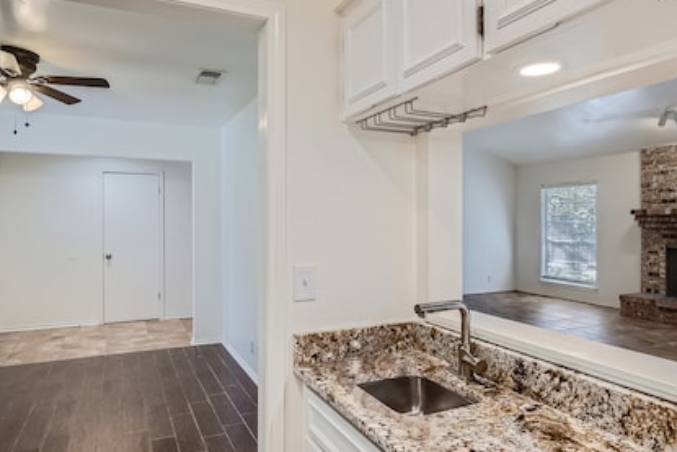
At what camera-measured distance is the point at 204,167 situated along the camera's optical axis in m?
5.41

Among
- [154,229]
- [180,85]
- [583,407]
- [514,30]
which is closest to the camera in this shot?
[514,30]

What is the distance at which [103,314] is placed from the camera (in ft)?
19.8

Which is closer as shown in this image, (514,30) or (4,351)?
(514,30)

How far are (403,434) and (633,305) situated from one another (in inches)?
268

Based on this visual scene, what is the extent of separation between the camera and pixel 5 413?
3277 millimetres

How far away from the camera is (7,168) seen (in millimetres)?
5511

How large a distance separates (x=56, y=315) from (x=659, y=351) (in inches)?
278

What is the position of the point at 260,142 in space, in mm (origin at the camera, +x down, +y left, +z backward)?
(-331, 313, -1752)

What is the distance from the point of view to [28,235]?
5612mm

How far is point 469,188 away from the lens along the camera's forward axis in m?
8.36

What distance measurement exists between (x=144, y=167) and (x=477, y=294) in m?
6.20

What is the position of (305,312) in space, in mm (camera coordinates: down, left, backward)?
(329, 127, -1704)

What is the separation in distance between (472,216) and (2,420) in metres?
7.31

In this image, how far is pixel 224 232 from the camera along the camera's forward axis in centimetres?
534

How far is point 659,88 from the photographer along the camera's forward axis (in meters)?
4.36

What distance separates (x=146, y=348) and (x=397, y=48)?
188 inches

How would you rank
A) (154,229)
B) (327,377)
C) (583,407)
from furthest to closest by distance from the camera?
(154,229)
(327,377)
(583,407)

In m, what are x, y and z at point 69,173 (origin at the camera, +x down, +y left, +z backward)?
(-0.69, 3.56, -5.78)

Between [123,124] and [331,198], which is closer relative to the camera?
[331,198]

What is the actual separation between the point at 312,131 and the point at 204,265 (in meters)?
4.04

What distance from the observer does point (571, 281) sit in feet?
26.0

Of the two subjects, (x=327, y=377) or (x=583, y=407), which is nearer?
(x=583, y=407)
